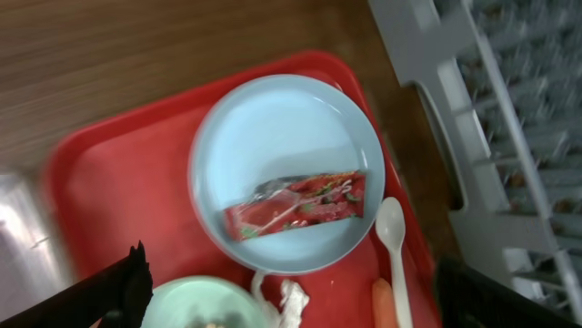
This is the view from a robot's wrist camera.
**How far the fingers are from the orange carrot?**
23.6 cm.

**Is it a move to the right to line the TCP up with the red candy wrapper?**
Yes.

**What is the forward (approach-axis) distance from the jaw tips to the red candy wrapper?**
17.3 cm.

